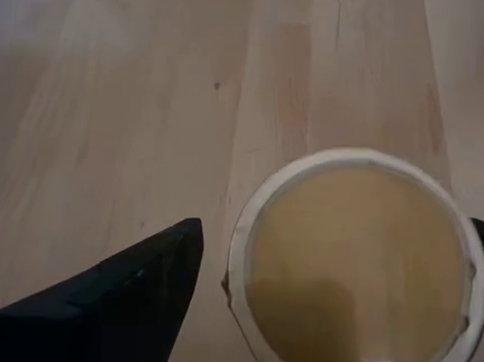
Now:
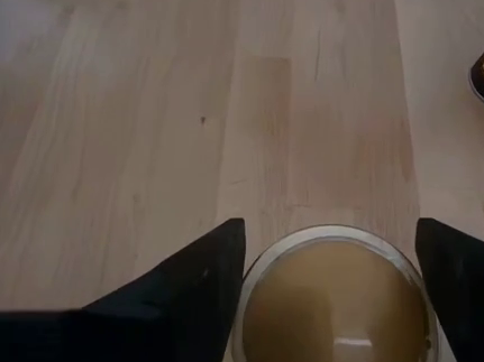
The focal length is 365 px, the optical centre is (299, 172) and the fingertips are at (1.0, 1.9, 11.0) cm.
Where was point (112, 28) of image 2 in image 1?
out of view
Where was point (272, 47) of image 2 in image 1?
[290, 13]
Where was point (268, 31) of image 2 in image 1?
out of view
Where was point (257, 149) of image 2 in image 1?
[274, 117]
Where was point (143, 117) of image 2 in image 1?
[154, 84]
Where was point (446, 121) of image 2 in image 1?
[479, 91]
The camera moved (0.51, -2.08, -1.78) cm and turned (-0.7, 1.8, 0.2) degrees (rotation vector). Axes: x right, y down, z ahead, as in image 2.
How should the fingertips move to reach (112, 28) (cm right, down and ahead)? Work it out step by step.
Same point in image 1: out of view, so can't triangulate
Depth by eye ≈ 27.5 cm
Right of the camera ≈ -14.2 cm
Down from the camera ≈ -11.0 cm
From the fingertips = (right, down, depth) − fingertips = (-14.2, -11.0, 27.5) − (1.0, 1.9, 11.0) = (-15.2, -12.9, 16.5) cm
Would closing now pinch that exact spot? no
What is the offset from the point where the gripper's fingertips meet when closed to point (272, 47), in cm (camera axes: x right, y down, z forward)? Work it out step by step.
Same point in image 1: (290, 13)
Lens distortion: small
Without the rotation = (290, 13) rotated by (0.7, -1.8, -0.2) degrees = (278, 8)
Disparity in y = 8 − 47 = -39 px
Pixels from centre = 8 − 172 = -164 px
Depth = (focal length × move down − pixels from centre × move ahead) ÷ disparity = (365 × (-2.08) − (-164) × (-1.78)) ÷ (-39) = (-759.2 − 291.92) ÷ (-39) = -1051.12 ÷ (-39) = 27.0 cm
Right of the camera = (x − centre x) × depth ÷ focal length = (272 − 299) × 27.0 ÷ 365 = -2.0 cm
Down from the camera = (y − centre y) × depth ÷ focal length = (47 − 172) × 27.0 ÷ 365 = -9.2 cm
From the fingertips = (right, down, depth) − fingertips = (-2.0, -9.2, 27.0) − (1.0, 1.9, 11.0) = (-3.0, -11.1, 16.0) cm
Would closing now pinch that exact spot? no
